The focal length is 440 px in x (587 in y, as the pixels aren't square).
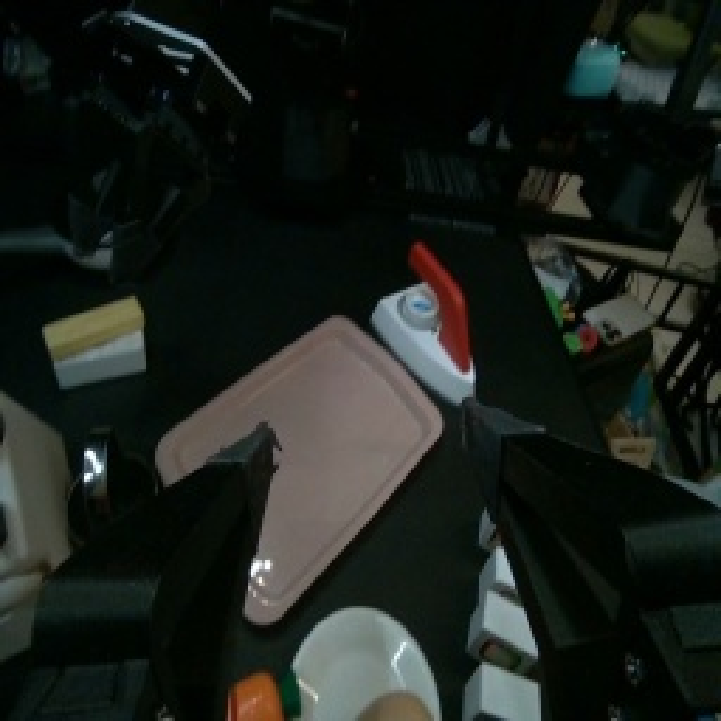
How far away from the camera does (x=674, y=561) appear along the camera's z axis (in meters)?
0.071

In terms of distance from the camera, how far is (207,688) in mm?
98

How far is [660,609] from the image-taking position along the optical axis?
7.1cm

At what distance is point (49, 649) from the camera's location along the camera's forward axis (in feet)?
0.222

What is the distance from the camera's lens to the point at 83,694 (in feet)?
0.220

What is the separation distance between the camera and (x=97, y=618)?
0.069 metres

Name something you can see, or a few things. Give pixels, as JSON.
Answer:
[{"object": "board", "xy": [297, 454]}]

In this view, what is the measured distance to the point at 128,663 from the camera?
0.224 feet
